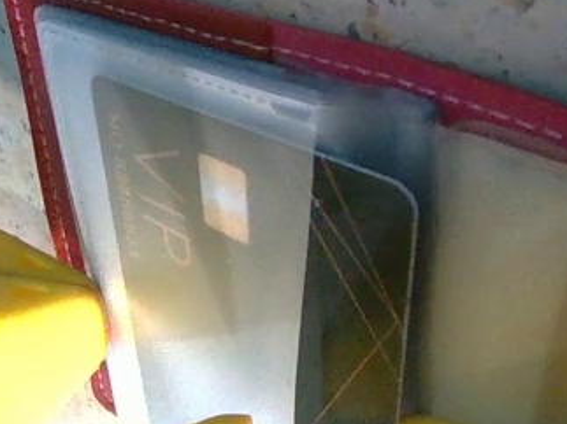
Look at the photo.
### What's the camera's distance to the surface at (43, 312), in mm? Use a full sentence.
The surface at (43, 312) is at a depth of 115 mm.

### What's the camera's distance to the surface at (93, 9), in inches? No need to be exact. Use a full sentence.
Seen from the camera, the surface at (93, 9) lies at a depth of 4 in.

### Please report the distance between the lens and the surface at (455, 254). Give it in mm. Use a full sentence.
In this image, the depth of the surface at (455, 254) is roughly 75 mm.

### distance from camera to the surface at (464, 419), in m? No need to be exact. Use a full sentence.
From the viewpoint of this photo, the surface at (464, 419) is 0.08 m away.

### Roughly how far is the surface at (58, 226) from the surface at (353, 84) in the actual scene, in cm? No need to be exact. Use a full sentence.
Going straight from the surface at (58, 226) to the surface at (353, 84) covers 9 cm.

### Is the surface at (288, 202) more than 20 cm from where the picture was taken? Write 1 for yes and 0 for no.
0

